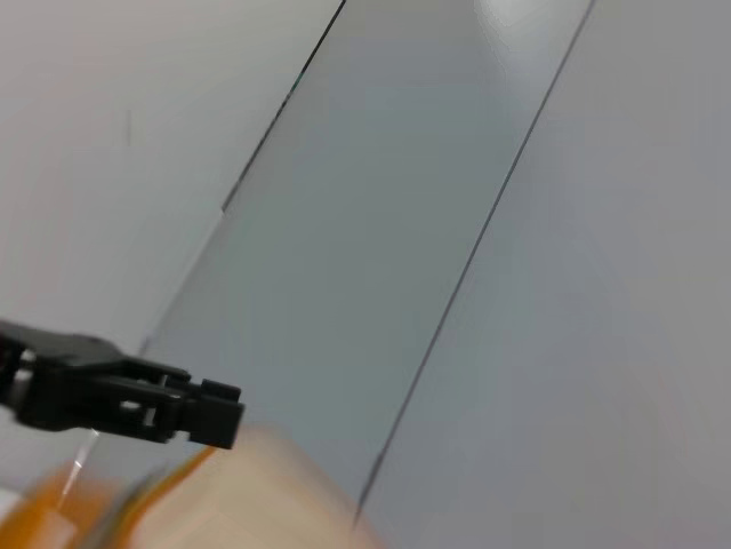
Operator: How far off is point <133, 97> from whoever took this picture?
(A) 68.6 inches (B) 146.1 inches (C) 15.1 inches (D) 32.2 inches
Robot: D
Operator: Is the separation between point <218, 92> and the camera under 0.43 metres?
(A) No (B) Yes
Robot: A
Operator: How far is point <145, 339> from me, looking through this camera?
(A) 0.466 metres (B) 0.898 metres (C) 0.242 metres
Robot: B
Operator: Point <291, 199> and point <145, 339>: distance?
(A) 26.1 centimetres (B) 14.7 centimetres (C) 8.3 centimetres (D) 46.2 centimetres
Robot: A
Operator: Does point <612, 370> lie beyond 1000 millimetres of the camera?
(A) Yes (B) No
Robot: B
